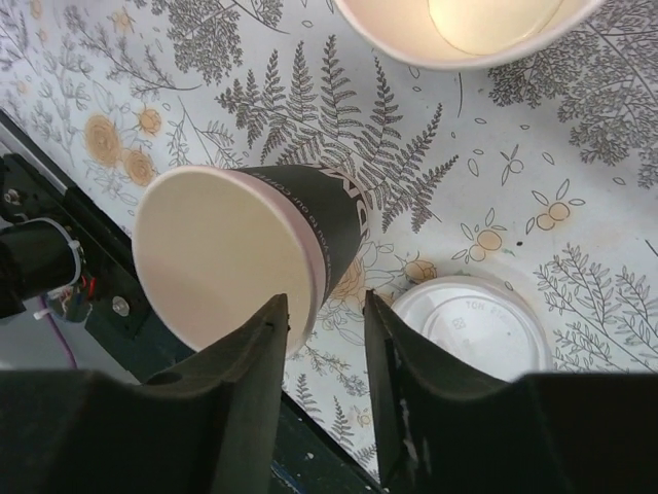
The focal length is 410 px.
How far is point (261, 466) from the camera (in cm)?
9.8
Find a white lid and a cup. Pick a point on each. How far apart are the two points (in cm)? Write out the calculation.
White lid: at (467, 314), depth ~ 22.9 cm
Cup: at (227, 239), depth ~ 16.9 cm
Offset in the image plane ~ 12.8 cm
Depth offset = 22.9 - 16.9 = 6.0 cm
Distance = sqrt(offset in the image plane**2 + depth offset**2) = sqrt(12.8**2 + 6.0**2) = 14.1 cm
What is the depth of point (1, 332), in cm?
49.0
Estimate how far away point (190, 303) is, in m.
0.185
